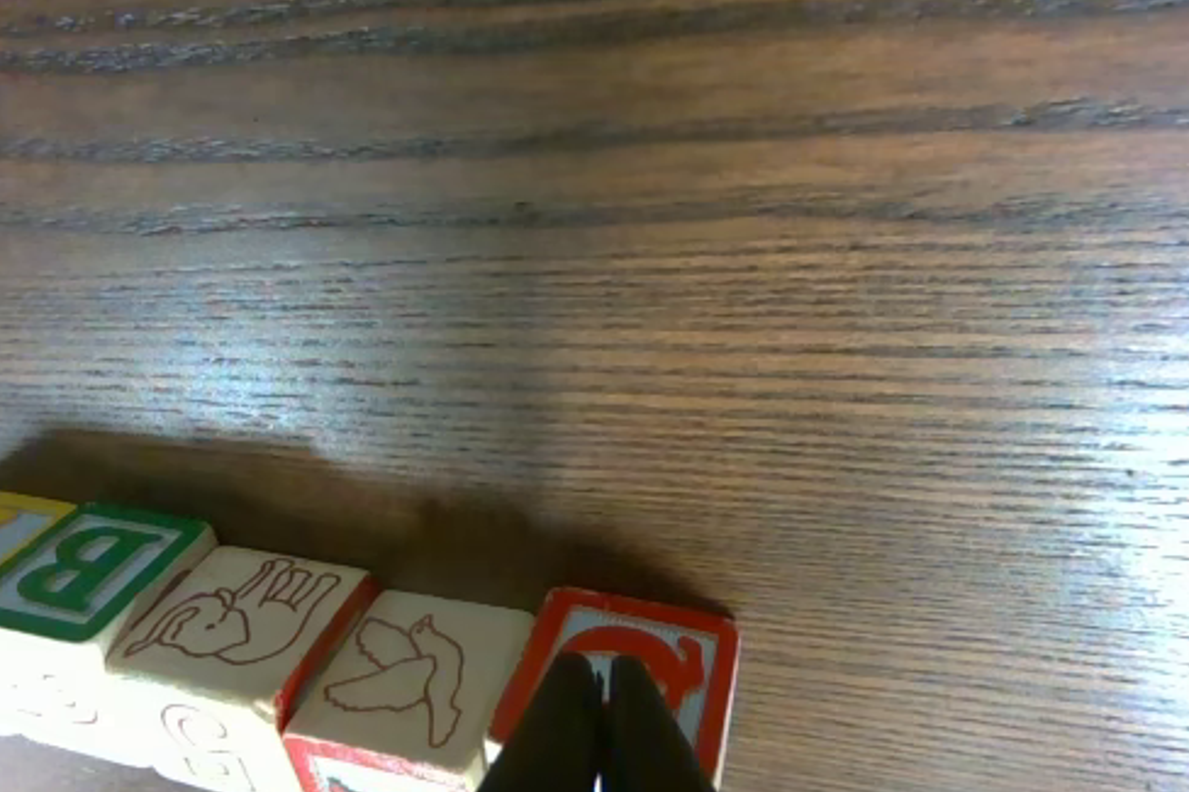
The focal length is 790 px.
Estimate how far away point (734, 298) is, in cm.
9.3
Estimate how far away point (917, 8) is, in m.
0.073
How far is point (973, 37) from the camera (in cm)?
7.3
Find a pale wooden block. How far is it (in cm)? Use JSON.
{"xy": [215, 659], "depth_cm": 11.9}
